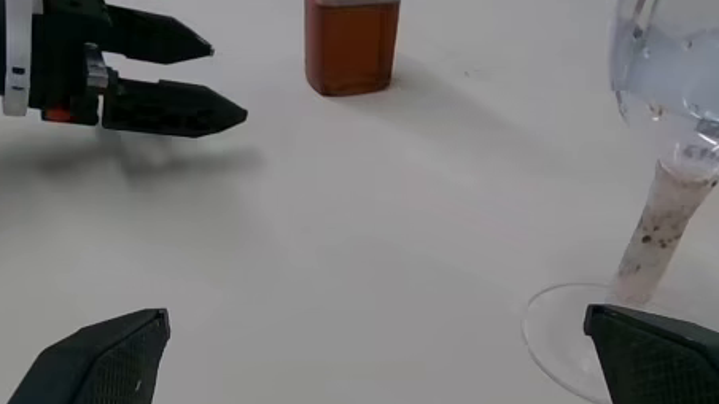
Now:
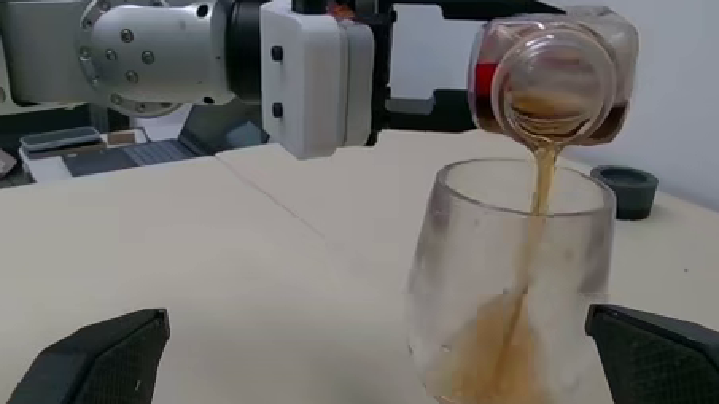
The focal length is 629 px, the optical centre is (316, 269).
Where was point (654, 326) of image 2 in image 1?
on the gripper
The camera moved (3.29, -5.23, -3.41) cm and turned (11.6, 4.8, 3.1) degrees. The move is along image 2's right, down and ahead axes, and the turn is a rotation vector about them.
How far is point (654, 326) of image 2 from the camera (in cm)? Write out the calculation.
Match in image 1: it moves with the camera, so can't triangulate
Estimated depth ≈ 8.6 cm
